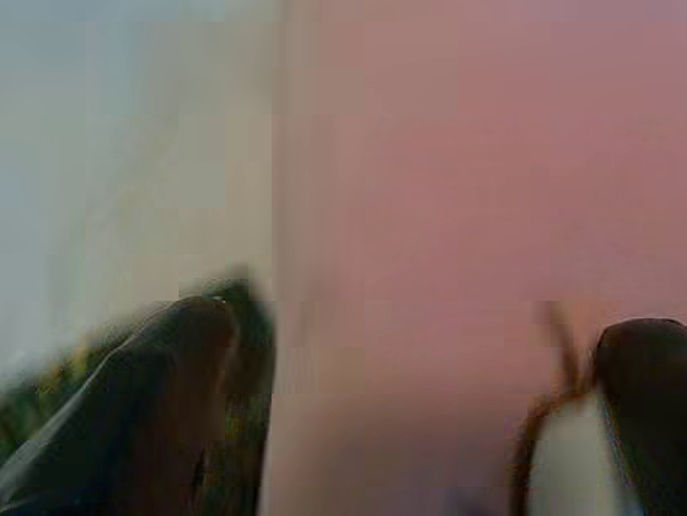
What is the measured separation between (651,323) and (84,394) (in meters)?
0.084

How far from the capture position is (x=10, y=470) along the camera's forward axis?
0.062 metres

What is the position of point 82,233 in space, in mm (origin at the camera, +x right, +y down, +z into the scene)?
(-117, -11, 268)

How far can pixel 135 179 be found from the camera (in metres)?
0.286

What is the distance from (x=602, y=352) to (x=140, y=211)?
0.745 feet

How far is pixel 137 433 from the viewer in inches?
2.52

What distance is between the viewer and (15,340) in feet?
0.780

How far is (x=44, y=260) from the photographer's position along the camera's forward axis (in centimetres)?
25.9

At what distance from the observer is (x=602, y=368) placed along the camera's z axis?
9.8cm

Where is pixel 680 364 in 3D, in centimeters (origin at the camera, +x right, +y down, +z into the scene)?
(4.6, 1.5, 7.7)

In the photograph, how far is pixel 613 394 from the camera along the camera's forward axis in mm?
92

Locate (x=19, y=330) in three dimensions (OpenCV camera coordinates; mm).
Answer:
(-131, 30, 240)

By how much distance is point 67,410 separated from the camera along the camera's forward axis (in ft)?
0.222

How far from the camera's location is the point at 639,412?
0.273 ft
